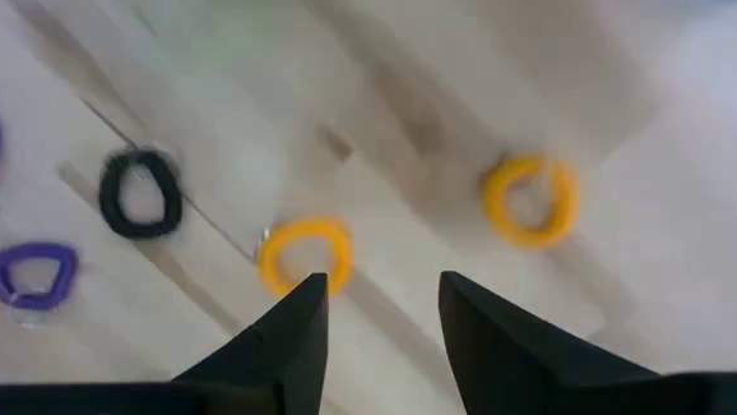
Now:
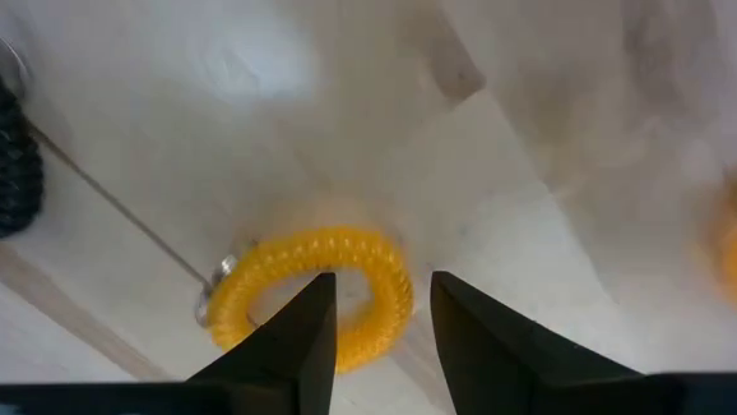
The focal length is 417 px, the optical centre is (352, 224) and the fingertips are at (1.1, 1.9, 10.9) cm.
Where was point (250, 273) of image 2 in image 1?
[276, 240]
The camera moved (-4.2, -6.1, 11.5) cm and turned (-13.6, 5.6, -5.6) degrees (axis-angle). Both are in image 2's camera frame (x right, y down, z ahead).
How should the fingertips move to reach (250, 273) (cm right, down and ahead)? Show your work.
In image 1: (276, 240)
Lens distortion: small
Without the rotation = (276, 240) rotated by (13.6, -5.6, 5.6) degrees = (234, 129)
Shift in y = 129 − 273 = -144 px
Pixels from centre = 129 − 224 = -95 px
Depth = (focal length × move down − pixels from centre × move ahead) ÷ shift = (417 × (-6.1) − (-95) × 11.5) ÷ (-144) = (-2543.7 − (-1092.5)) ÷ (-144) = -1451.2 ÷ (-144) = 10.1 cm
Right of the camera = (x − centre x) × depth ÷ focal length = (250 − 352) × 10.1 ÷ 417 = -2.5 cm
Down from the camera = (y − centre y) × depth ÷ focal length = (273 − 224) × 10.1 ÷ 417 = 1.2 cm
Offset = (right, down, depth) − fingertips = (-2.5, 1.2, 10.1) − (1.1, 1.9, 10.9) = (-3.6, -0.7, -0.8) cm
Between the fingers? maybe
